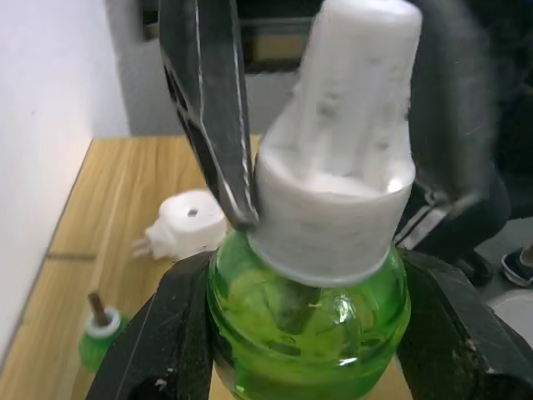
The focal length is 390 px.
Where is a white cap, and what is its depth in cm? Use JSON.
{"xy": [335, 171], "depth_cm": 5.6}
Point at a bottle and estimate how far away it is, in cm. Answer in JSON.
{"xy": [309, 298], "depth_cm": 6.5}
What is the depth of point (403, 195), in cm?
5.8
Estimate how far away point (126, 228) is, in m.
0.391
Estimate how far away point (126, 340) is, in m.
0.063
